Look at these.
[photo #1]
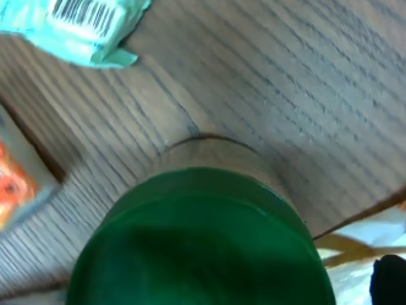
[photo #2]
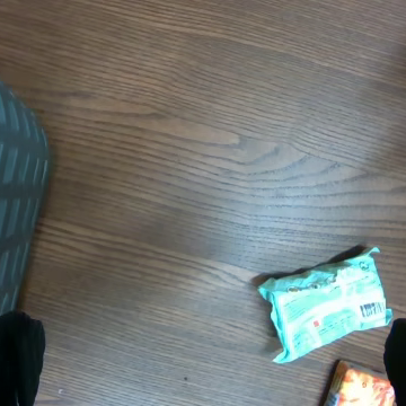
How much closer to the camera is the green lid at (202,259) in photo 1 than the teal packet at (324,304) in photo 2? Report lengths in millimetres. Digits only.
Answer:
251
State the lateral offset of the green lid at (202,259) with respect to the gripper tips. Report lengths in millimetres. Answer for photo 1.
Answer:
4 to the right
